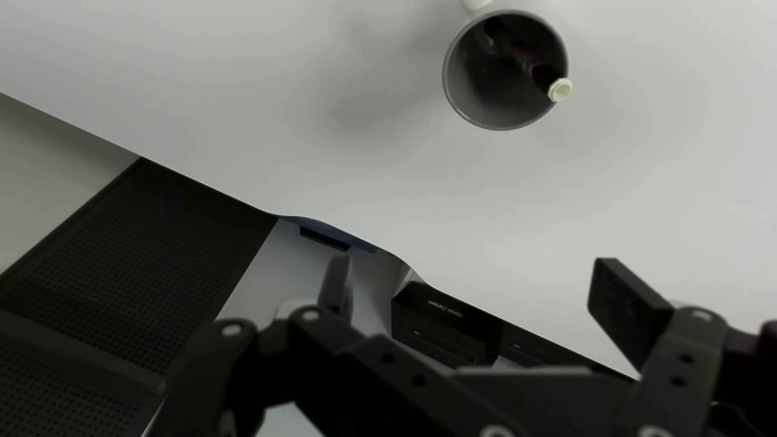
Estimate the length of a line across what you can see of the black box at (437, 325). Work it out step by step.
Physical size ~ 22.1 cm
Opposite edges: (391, 303), (498, 354)
Size in the image = sqrt((498 - 391)**2 + (354 - 303)**2) = 119 px
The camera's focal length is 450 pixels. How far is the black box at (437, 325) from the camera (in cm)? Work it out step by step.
Distance from the camera = focal length * physical size / size in the image = 450 * 22.1 / 119 = 83.6 cm
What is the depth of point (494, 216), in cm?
55.2
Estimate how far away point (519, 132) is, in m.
0.471
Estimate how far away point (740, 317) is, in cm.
57.8
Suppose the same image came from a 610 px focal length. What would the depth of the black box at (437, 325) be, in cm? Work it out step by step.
Distance from the camera = focal length * physical size / size in the image = 610 * 22.1 / 119 = 113.3 cm
